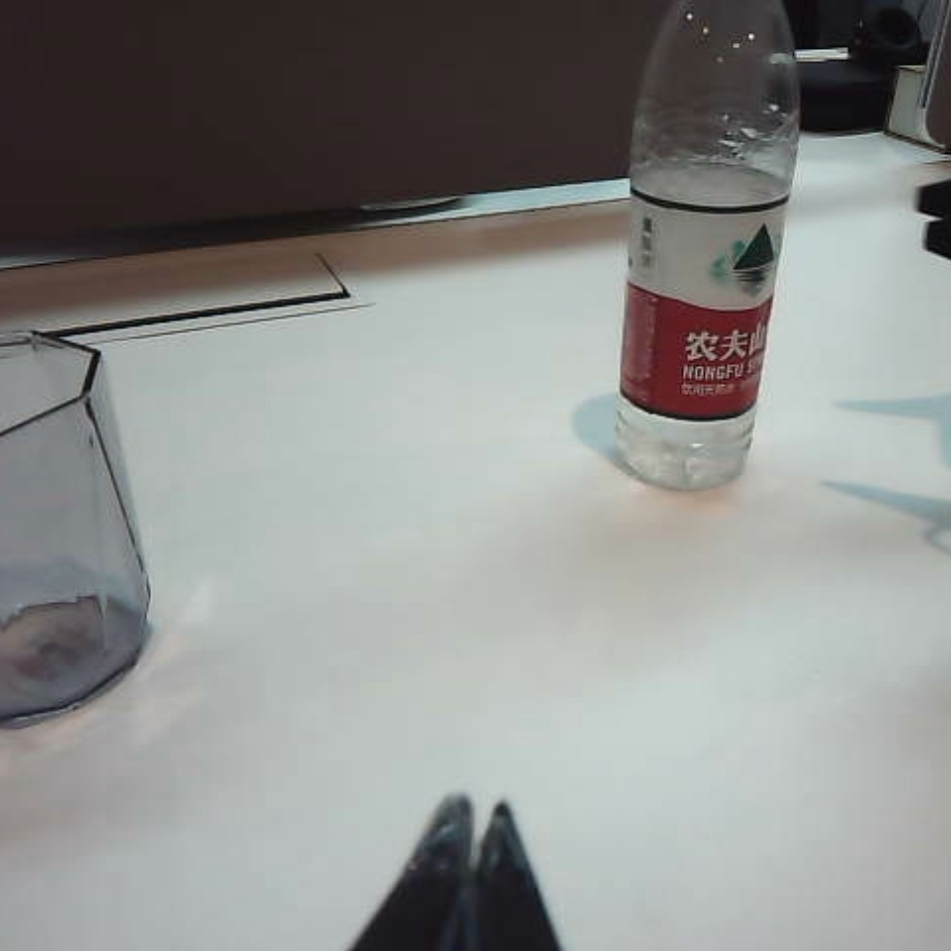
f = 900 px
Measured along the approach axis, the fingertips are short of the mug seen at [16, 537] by 146 mm.
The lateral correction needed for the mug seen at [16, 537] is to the left.
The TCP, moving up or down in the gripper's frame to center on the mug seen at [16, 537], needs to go 58 mm down.
